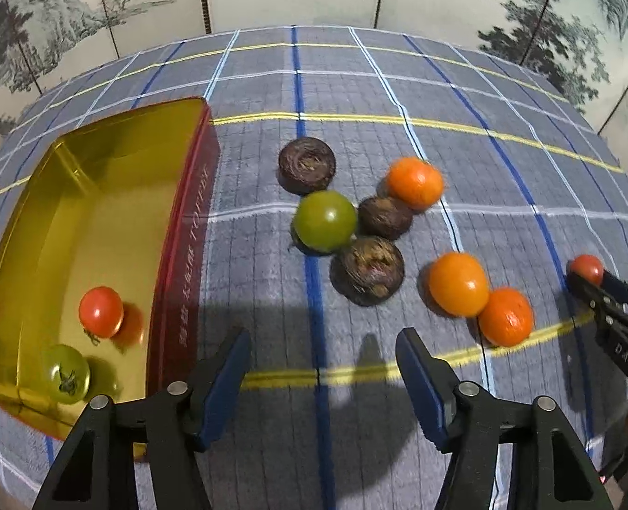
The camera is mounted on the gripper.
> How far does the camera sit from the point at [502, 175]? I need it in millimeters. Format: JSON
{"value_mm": 224}
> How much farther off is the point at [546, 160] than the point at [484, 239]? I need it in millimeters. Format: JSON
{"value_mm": 61}
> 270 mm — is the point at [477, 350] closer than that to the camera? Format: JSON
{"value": true}
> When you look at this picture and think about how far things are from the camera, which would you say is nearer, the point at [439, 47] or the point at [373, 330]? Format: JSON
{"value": "point at [373, 330]"}
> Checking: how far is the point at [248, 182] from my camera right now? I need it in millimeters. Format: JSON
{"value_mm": 204}
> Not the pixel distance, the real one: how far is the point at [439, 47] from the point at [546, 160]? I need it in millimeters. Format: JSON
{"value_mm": 319}
